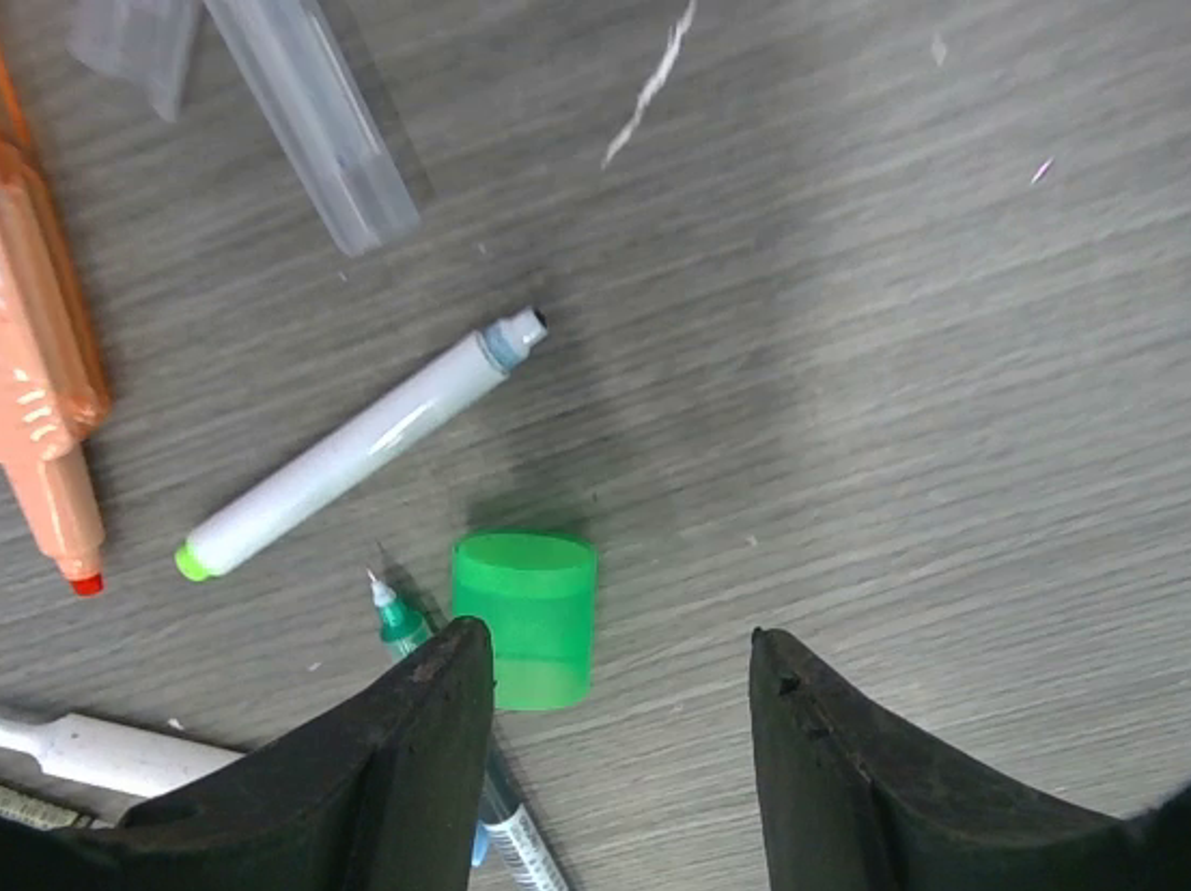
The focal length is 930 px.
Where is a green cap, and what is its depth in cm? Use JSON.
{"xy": [522, 571], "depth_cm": 16.0}
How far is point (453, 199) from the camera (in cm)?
14.5
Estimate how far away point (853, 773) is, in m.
0.082
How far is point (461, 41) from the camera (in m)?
0.134
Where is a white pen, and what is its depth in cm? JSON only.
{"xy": [470, 366], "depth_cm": 15.1}
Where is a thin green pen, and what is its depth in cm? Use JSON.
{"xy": [528, 859], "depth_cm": 20.5}
